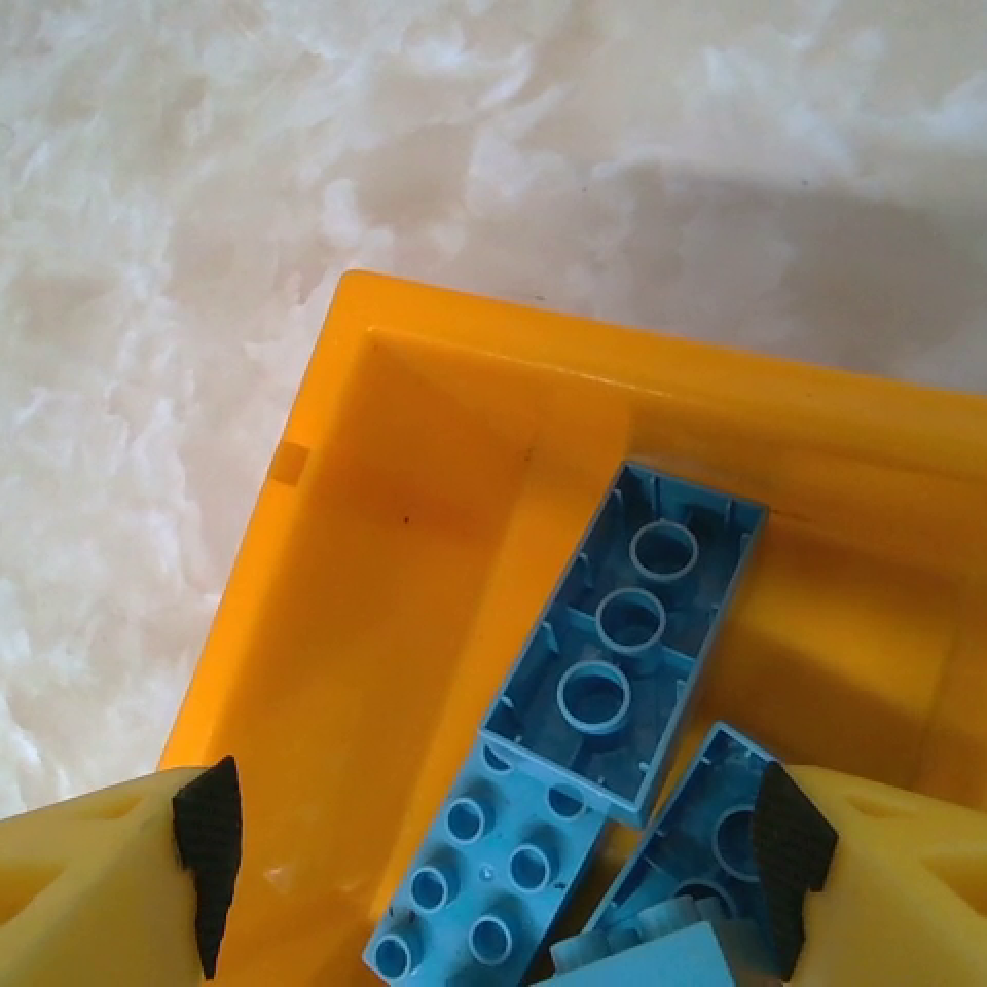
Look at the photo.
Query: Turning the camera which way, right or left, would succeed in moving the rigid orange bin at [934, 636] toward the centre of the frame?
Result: Right.
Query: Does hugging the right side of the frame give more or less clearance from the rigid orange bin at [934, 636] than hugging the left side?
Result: Less.
